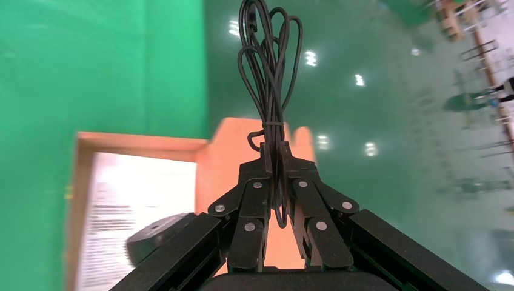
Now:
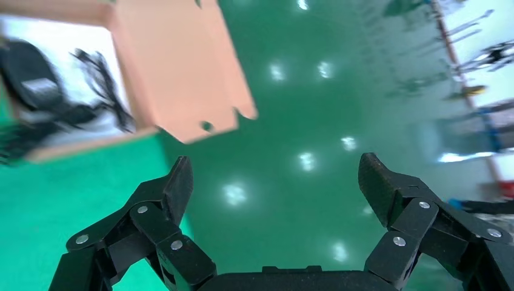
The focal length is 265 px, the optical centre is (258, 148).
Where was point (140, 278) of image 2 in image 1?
out of view
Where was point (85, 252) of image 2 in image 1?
on the gripper
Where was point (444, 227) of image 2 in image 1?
on the gripper
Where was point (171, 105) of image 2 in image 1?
hidden
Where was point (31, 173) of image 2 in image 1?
out of view
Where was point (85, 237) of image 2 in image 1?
on the gripper
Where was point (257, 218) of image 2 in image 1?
out of view
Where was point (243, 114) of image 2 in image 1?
hidden
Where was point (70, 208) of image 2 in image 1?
out of view
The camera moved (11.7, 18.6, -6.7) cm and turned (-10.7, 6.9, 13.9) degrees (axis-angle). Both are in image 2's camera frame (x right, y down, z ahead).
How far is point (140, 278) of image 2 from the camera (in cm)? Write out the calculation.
Same point in image 1: out of view, so can't triangulate
Estimated depth: about 42.7 cm
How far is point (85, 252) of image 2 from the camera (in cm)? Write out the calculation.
Same point in image 1: it moves with the camera, so can't triangulate
Estimated depth: about 8.1 cm
